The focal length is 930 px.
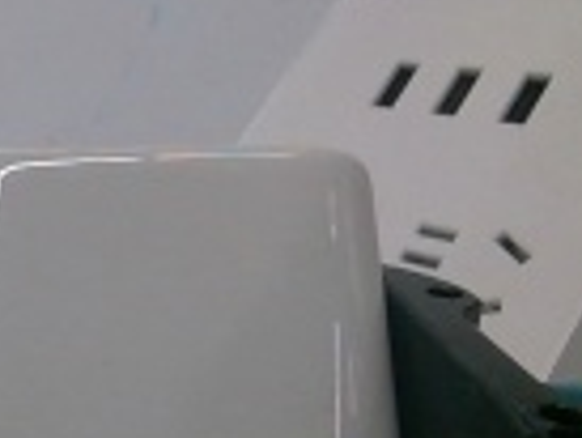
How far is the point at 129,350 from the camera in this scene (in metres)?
0.075

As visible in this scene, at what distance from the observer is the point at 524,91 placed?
20.2 cm

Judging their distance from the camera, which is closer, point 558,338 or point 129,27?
point 558,338

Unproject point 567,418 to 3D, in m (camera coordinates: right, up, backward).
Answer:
(0.018, -0.013, -0.066)

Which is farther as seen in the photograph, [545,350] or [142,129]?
[142,129]

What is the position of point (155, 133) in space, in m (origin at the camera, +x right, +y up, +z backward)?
(-0.042, 0.026, -0.284)

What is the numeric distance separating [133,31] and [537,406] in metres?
0.278

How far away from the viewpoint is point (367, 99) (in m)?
0.216

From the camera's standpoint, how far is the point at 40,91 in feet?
1.058

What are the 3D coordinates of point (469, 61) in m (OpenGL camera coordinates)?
(0.035, 0.032, -0.213)

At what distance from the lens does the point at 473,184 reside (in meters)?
0.191

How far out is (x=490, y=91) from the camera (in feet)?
0.673

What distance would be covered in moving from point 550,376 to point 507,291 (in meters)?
0.018

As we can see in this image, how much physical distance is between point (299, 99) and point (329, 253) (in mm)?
144

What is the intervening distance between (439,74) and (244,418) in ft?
0.490

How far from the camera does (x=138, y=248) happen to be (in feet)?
0.261

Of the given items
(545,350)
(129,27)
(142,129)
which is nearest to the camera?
(545,350)

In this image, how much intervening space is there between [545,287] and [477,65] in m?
0.058

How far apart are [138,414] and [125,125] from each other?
22.8 centimetres

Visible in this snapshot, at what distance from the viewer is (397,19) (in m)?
0.229

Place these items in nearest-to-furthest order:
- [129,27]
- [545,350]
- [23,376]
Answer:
[23,376] → [545,350] → [129,27]

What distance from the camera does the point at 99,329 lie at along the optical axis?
0.075 metres
